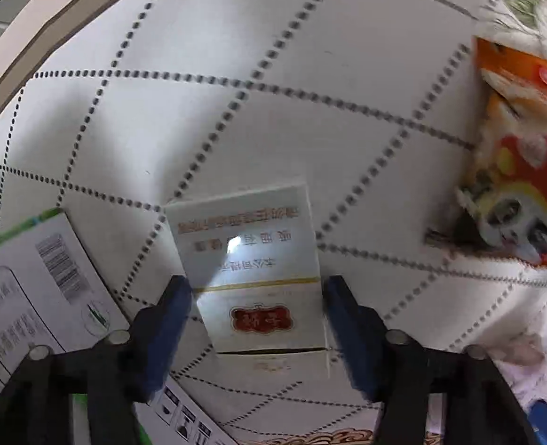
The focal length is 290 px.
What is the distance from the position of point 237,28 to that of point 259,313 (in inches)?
3.78

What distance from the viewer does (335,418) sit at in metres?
0.133

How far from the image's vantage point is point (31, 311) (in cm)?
8.3

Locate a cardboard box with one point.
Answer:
(13, 308)

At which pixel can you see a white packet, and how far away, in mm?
(251, 271), 96 mm

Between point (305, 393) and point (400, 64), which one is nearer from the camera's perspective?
point (400, 64)

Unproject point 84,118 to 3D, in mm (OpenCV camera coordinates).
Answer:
(-69, -37, 84)

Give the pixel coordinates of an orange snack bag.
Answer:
[535, 176]

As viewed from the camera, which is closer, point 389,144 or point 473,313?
point 389,144

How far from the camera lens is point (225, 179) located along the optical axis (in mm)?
88

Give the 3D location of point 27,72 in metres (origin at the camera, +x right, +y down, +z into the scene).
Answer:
(-0.106, -0.063, 0.077)

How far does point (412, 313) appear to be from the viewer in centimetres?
10.2

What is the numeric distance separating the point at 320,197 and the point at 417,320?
0.222ft

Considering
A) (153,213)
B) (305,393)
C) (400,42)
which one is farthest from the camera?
(305,393)

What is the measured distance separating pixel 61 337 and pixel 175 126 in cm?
10.1

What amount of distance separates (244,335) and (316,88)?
0.092m

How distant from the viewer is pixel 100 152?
0.289 feet

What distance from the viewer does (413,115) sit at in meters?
0.076

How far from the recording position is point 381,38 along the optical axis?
2.68 inches

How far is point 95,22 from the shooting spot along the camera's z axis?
0.229 ft
